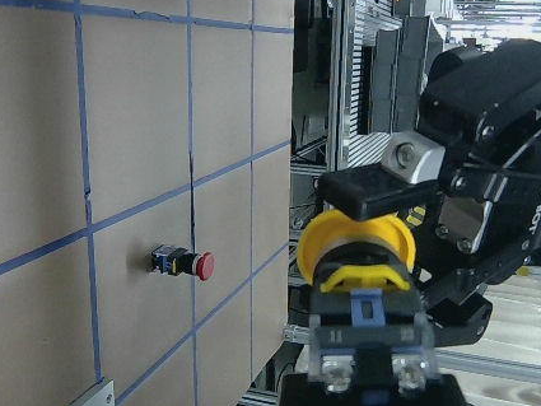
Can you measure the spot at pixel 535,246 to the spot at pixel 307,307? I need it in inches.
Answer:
Close to 6 inches.
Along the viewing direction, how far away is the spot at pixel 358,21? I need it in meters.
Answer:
Approximately 1.86 meters.
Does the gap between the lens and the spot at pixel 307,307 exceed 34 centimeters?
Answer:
No
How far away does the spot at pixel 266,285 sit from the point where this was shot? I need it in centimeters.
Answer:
Looks like 128 centimeters.
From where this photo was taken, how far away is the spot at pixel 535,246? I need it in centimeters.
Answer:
It's about 26 centimeters away.
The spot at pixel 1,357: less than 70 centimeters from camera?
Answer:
Yes
